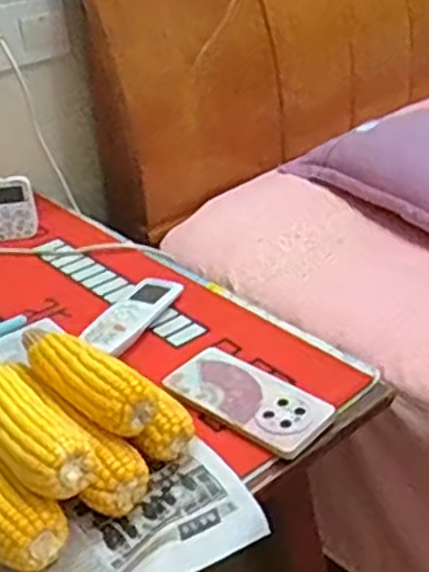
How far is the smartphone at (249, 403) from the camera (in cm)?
70.3
